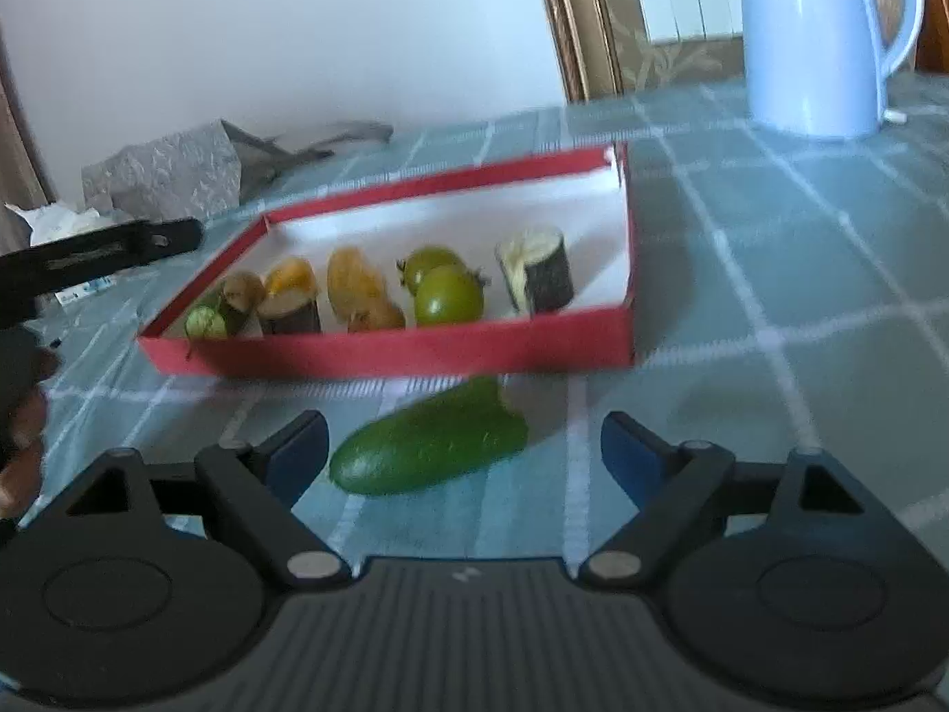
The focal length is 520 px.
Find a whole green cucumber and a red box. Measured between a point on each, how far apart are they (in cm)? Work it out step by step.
Whole green cucumber: pixel (454, 433), depth ≈ 18.8 cm
Red box: pixel (466, 209), depth ≈ 39.5 cm
Gap across the image ≈ 11.8 cm
Depth gap = 39.5 - 18.8 = 20.7 cm
Straight-line distance = √(gap across the image² + depth gap²) = √(11.8² + 20.7²) = 23.8 cm
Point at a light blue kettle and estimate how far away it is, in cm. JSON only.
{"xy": [817, 60], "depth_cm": 34.4}
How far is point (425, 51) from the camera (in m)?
0.77
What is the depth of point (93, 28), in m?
0.78
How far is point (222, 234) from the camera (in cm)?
54.8
